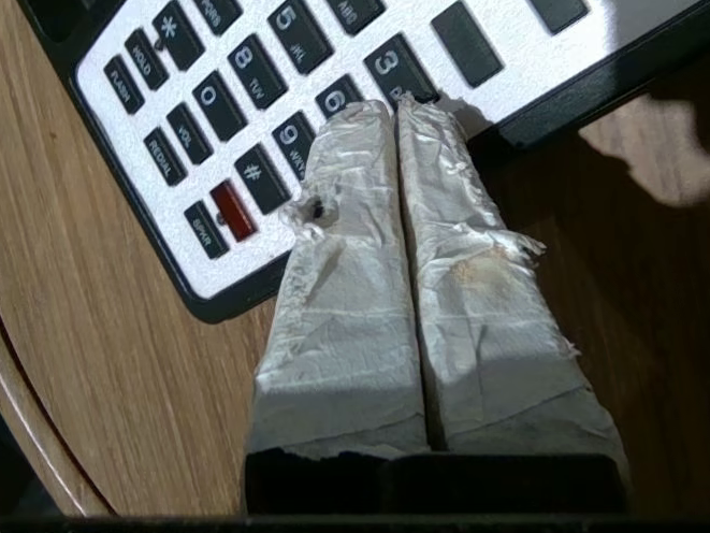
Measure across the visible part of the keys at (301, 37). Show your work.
Real span ~ 1.5 cm
Edge pixels: (281, 4), (318, 65)
Span in the image = sqrt((318 - 281)**2 + (65 - 4)**2) = 71 px
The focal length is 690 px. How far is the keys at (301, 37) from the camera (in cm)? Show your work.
Depth = focal length * real span / span in the image = 690 * 1.5 / 71 = 14.6 cm
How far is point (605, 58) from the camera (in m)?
0.11
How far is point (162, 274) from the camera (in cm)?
23.8
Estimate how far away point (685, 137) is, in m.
0.15
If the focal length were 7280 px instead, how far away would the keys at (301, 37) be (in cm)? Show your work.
Depth = focal length * real span / span in the image = 7280 * 1.5 / 71 = 153.8 cm
